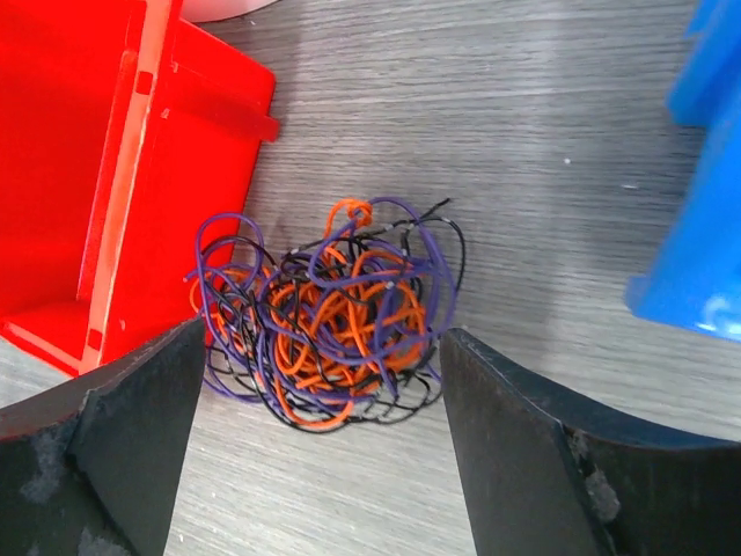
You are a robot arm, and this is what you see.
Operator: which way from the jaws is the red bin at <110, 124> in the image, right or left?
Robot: left
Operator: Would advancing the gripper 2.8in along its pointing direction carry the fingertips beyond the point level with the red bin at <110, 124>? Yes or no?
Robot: no
